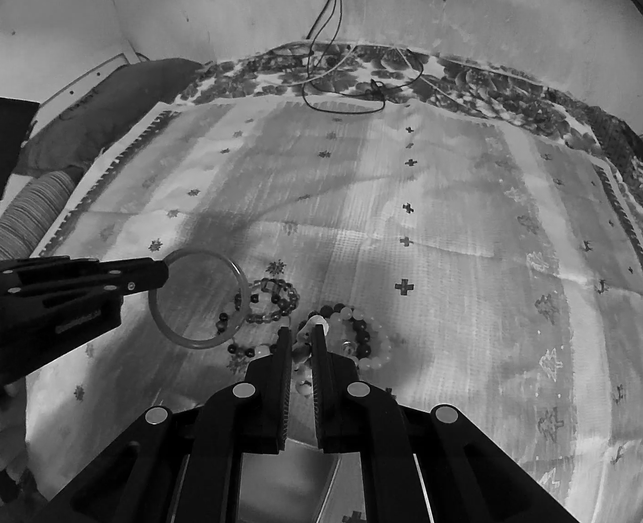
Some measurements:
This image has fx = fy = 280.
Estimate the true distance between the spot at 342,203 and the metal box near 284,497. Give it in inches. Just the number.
13.2

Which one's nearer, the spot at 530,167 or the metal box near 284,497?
metal box near 284,497

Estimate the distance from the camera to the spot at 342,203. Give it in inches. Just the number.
14.3

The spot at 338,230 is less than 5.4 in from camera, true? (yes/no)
No

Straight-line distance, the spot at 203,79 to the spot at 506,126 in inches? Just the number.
35.2

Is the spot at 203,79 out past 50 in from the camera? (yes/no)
No

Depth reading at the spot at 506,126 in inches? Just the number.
19.7

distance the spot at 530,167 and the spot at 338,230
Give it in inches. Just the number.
16.6

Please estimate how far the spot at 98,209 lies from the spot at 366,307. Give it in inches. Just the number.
20.6

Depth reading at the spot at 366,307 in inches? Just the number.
10.9

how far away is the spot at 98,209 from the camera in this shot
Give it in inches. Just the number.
16.6

